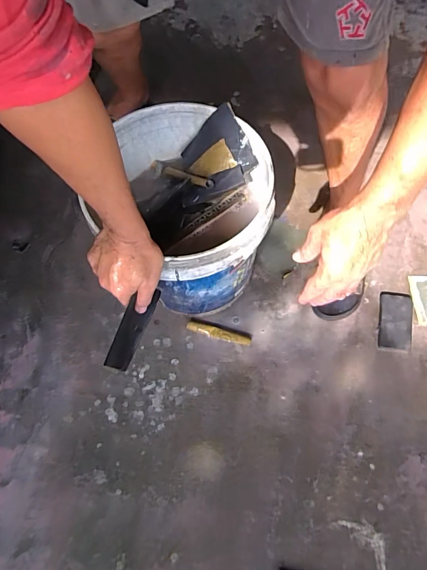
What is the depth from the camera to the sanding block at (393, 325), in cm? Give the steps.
Opposite edges: (397, 292), (394, 350)
Real size parallel to the image plane: about 12.6 cm
Apparent size = sqrt((397 - 394)^2 + (350 - 292)^2) = 58 px
Focal length: about 370 px
Depth = focal length * real size / apparent size = 370 * 12.6 / 58 = 80.4 cm
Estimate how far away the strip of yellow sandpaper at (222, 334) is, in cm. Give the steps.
Opposite edges: (186, 324), (251, 342)
Real size parallel to the image plane: about 14.5 cm
Apparent size = sqrt((251 - 186)^2 + (342 - 324)^2) = 67 px
Depth = focal length * real size / apparent size = 370 * 14.5 / 67 = 80.1 cm
